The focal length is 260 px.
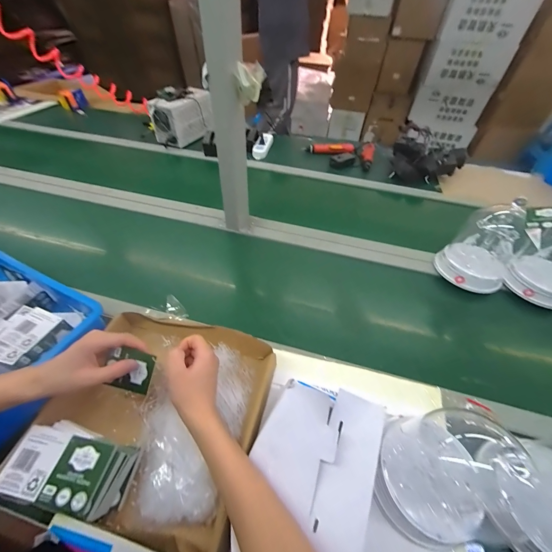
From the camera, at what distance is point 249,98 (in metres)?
0.528

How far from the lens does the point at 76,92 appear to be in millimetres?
1339

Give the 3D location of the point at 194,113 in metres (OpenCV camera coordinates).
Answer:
(-0.339, -0.672, 1.072)

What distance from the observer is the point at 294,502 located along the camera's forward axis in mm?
313

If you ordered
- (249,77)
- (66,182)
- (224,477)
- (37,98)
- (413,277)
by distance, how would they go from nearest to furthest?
(224,477), (249,77), (413,277), (66,182), (37,98)

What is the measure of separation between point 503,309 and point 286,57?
82.87 inches

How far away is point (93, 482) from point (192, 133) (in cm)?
117.6

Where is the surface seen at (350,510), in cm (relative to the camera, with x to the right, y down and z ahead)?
(8.5, 26.8, 29.6)

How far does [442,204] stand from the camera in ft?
3.190

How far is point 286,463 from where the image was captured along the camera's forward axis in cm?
33.7

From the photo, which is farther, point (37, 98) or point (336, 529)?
point (37, 98)

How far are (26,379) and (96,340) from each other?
0.090 metres

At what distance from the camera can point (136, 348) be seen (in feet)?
1.239

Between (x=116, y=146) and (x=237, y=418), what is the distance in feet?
4.026

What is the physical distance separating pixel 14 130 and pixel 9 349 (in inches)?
52.03

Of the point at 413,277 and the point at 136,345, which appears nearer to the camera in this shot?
the point at 136,345

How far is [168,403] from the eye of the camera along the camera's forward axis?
41.9cm

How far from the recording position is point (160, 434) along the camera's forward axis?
39.2 cm

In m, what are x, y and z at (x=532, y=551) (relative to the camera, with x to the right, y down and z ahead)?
(0.317, 0.340, 0.320)

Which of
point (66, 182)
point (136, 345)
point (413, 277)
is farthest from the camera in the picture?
point (66, 182)

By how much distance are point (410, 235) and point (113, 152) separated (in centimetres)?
131.7

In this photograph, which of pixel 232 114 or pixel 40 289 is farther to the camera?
pixel 232 114

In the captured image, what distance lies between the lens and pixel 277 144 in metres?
1.157
